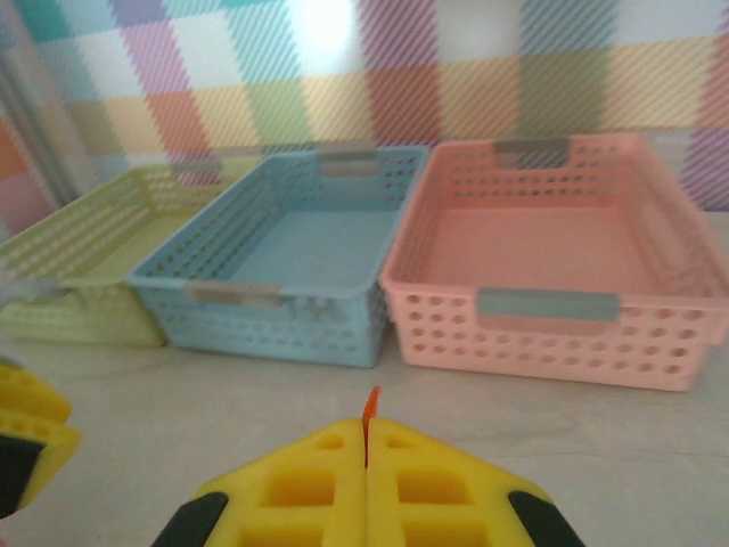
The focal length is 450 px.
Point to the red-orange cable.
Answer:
(369, 401)

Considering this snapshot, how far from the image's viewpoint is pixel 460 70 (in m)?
0.50

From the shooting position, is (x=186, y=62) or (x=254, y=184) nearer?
(x=254, y=184)

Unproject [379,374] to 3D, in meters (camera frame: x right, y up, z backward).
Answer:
(0.016, -0.076, -0.344)

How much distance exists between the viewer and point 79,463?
316 millimetres

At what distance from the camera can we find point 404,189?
54.6 cm

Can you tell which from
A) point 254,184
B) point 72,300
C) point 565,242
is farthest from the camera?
point 254,184

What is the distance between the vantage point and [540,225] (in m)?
0.49

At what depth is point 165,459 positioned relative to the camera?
308mm

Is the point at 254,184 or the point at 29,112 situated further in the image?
the point at 29,112

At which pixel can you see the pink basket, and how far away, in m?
(455, 341), 0.313 m

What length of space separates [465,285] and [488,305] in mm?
147

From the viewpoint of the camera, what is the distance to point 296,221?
58.4 cm

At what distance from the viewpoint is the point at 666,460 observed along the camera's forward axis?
0.837ft

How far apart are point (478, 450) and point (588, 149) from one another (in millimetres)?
354

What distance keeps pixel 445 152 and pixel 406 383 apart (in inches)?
11.54

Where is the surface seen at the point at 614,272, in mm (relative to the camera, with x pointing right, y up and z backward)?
(229, 2, -399)

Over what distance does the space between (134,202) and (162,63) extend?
19.7cm

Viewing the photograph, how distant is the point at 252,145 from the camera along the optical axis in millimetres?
646
